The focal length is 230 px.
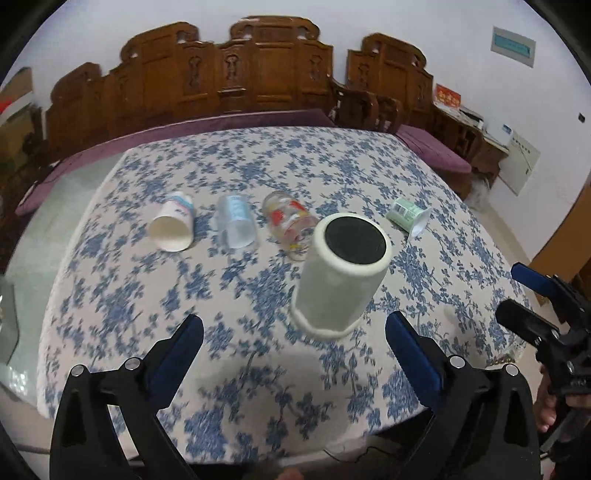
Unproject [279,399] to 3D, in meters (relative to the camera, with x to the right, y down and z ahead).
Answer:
(-0.017, 0.160, 0.208)

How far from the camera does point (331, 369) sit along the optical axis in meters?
0.234

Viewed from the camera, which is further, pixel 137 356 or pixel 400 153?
pixel 400 153

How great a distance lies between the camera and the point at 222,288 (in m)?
0.291

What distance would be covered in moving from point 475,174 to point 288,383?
191.4 centimetres

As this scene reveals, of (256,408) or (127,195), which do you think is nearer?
(256,408)

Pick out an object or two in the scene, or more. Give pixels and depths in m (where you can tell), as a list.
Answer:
- paper cup (173, 227): 0.296 m
- floral tablecloth (122, 295): 0.261 m
- glass cup (291, 225)
- cream cup (341, 275): 0.167 m

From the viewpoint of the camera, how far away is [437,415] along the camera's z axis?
45 mm

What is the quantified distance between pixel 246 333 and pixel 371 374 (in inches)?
6.18

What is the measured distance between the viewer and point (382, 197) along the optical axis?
0.456 meters

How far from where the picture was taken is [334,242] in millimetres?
177

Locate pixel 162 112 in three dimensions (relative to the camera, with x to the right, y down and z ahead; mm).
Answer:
(-792, -830, 994)

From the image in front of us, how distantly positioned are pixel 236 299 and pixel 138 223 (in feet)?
0.855

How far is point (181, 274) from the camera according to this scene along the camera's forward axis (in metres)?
0.297

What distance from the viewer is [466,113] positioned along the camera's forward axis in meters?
1.188

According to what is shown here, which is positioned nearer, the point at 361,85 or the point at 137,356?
the point at 137,356

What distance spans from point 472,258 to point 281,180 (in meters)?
0.440

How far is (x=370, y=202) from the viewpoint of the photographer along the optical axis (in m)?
0.438
